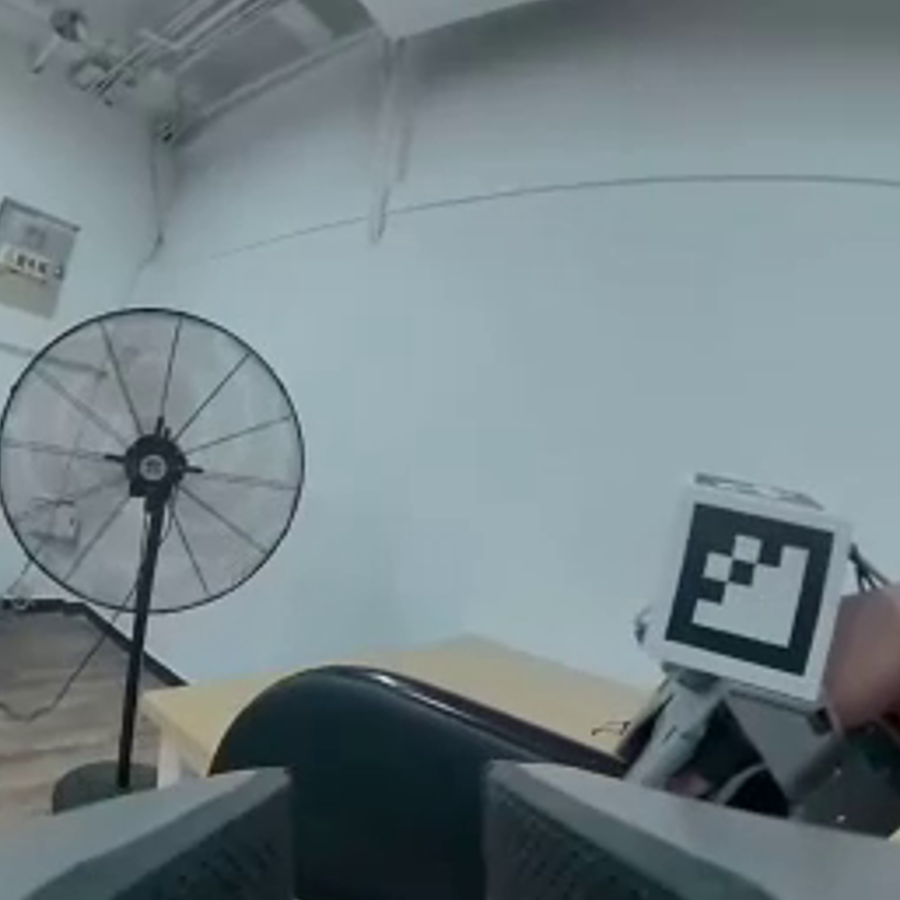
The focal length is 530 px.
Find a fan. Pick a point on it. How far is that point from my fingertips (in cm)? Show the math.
Where the fingertips would meet: at (425, 769), depth ≈ 11.0 cm
Fan: at (152, 435), depth ≈ 129.7 cm
Forward = object depth − fingertip depth = 129.7 − 11.0 = 118.7 cm
Right of the fingertips ≈ -62.3 cm
Down from the fingertips ≈ -29.0 cm
Straight-line distance = √(forward² + right² + down²) = √(118.7² + (-62.3)² + (-29.0)²) = 137.2 cm
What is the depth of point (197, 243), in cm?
265.2
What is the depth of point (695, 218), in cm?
126.1
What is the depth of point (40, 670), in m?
2.142
